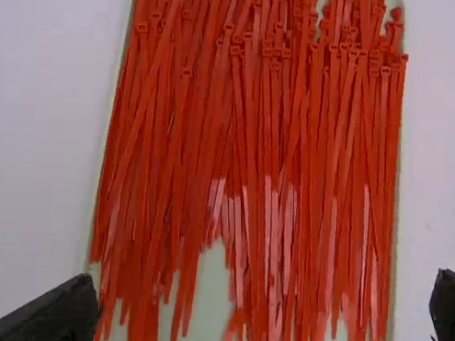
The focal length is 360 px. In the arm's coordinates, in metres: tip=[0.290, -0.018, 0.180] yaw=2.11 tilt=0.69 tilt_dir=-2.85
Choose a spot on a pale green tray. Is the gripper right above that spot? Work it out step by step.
Pale green tray: at (201, 287)
Where the gripper would land: (213, 254)
Offset right in the picture: about -0.009 m
Offset up in the picture: about -0.026 m
Picture right, in the arm's axes = (cos(yaw), sin(yaw)) = (cos(2.11), sin(2.11)) = (-0.513, 0.858)
Picture up, in the arm's axes = (-sin(yaw), cos(yaw)) = (-0.858, -0.513)
Move = offset right * picture right + offset up * picture up = -0.009 * (-0.513, 0.858) + (-0.026) * (-0.858, -0.513) = (0.027, 0.006) m
Goal = tip + move = (0.290, -0.018) + (0.027, 0.006) = (0.317, -0.012) m
Length of the move = sqrt(0.027^2 + 0.006^2) = 0.028 m
Lined up (within 0.02 m)? 0.028 >= 0.02, so no
